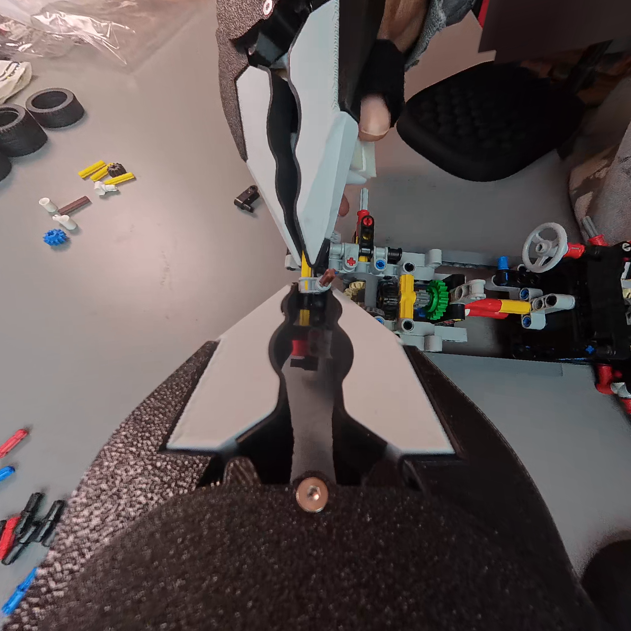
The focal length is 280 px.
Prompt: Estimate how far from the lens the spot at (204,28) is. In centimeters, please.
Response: 36.2 centimeters

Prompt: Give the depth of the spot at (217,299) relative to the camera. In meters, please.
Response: 0.192 meters

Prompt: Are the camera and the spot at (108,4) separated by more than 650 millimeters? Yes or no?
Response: No

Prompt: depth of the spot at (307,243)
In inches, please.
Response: 5.3 inches

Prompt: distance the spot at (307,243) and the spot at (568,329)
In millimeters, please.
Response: 137 millimeters

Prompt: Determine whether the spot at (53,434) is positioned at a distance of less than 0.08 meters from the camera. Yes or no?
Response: No

